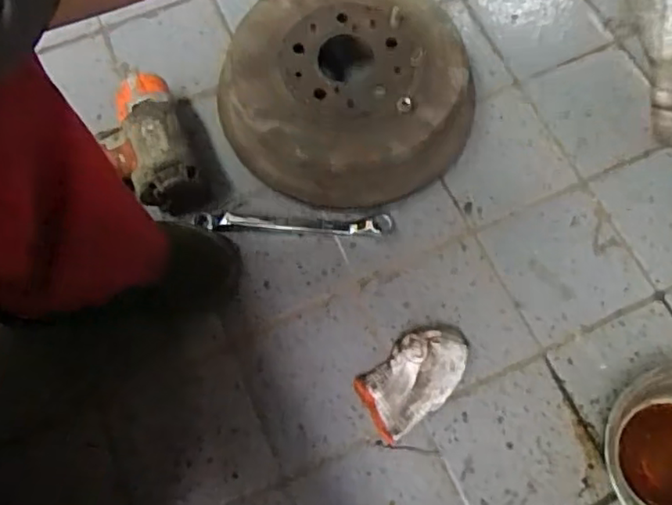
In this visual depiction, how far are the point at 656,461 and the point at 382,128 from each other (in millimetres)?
450

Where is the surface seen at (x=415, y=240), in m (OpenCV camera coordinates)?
(0.094, -0.014, 0.739)

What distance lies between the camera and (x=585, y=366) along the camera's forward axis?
0.682 meters

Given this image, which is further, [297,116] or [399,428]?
[297,116]

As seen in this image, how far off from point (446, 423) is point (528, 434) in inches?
3.34

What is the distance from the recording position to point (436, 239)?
74.6 centimetres

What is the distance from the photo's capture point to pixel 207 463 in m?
0.652

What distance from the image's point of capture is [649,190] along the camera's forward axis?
759mm

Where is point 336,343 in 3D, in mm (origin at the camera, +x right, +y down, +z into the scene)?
(0, 100, 691)

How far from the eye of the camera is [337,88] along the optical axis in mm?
727

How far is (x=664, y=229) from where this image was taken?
0.737 metres

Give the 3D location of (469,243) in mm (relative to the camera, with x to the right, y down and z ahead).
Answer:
(159, -11, 750)

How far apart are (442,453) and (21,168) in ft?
1.559

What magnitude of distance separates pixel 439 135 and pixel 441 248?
132 millimetres

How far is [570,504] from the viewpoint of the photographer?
2.055 feet

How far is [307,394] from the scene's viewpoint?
2.203ft

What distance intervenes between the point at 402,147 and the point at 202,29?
391mm

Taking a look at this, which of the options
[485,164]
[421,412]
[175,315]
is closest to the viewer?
[421,412]

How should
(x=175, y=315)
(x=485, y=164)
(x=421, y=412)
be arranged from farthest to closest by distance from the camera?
(x=485, y=164)
(x=175, y=315)
(x=421, y=412)

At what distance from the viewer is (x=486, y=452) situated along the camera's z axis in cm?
64.3

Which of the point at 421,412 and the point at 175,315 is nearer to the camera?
the point at 421,412

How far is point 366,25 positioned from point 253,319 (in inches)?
14.81
